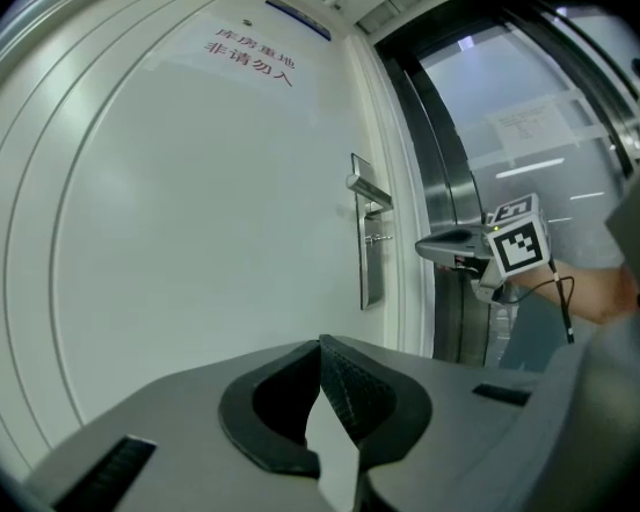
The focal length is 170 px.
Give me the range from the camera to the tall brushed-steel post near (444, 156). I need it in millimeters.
Maybe 613 mm.
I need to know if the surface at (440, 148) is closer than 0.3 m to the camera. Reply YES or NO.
NO.
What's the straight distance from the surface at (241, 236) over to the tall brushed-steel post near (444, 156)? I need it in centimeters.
Best guess: 87.4 cm.
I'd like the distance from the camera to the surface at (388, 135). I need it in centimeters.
Maybe 42.3 cm.
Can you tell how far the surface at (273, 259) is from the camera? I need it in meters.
I'd estimate 0.221 m.
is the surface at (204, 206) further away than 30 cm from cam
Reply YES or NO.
NO.
